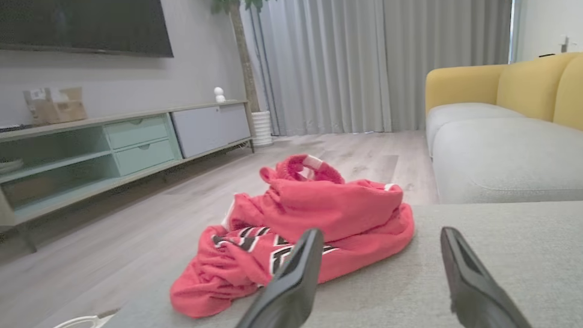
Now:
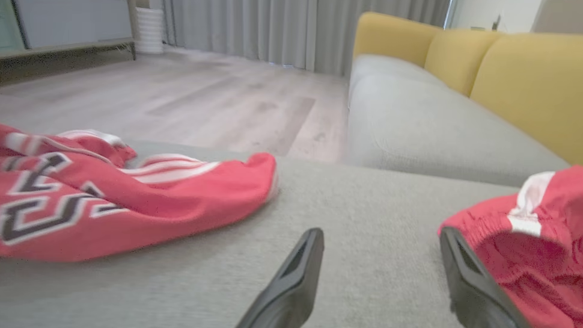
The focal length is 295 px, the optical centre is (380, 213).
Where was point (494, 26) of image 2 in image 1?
[563, 48]
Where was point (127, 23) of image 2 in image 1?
[246, 126]
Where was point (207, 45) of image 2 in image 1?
[303, 130]
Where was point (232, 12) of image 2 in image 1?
[320, 99]
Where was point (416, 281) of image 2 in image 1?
[556, 285]
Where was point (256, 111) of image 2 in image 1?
[351, 175]
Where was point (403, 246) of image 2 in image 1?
[534, 259]
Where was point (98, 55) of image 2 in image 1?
[228, 154]
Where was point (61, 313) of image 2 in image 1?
[311, 319]
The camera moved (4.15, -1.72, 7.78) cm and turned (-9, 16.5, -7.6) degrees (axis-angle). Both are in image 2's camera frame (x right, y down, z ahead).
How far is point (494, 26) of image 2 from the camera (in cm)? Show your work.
Same point in image 1: (563, 48)
Lens distortion: small
Without the rotation = (563, 48) rotated by (9, -16.5, 7.6) degrees = (493, 30)
Disparity in y = 30 - 26 = 4 px, too small to triangulate
Estimated depth: about 206.9 cm
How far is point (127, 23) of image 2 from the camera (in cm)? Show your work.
Same point in image 1: (246, 126)
Lens distortion: too large to triangulate
Estimated depth: about 208.5 cm
